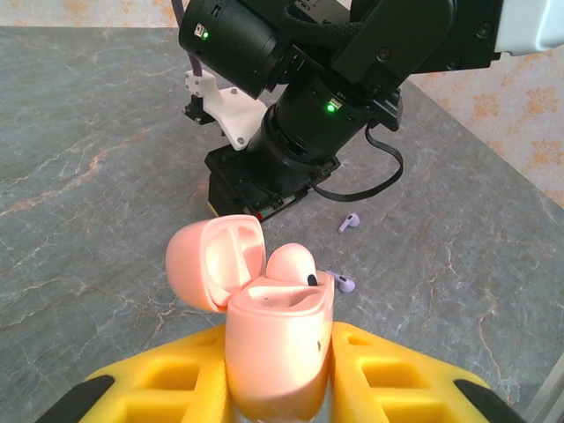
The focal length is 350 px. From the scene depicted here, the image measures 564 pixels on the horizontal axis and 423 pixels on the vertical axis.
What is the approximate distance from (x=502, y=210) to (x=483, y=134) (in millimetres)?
246

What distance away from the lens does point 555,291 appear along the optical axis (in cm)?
44.9

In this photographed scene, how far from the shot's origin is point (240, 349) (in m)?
0.067

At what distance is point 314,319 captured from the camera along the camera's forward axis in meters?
0.067

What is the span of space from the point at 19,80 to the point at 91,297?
11.72 inches

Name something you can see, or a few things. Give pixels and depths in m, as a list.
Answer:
- open charging case (280, 340): 0.064 m

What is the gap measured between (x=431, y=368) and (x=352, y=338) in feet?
0.063

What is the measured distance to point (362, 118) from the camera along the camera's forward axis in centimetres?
20.6

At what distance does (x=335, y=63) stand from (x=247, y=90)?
0.064 meters

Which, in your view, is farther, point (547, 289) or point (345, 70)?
point (547, 289)

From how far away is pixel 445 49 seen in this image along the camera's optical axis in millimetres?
166

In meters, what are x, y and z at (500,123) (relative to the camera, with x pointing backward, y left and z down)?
(-0.680, -0.440, -0.175)

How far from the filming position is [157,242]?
0.324m

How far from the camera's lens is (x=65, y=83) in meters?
0.423

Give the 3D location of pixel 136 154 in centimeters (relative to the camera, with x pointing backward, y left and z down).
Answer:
(-38.5, 15.8, -6.4)

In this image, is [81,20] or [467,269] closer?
[467,269]

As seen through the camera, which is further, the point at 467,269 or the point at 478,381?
the point at 467,269

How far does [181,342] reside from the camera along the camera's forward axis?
0.080 metres
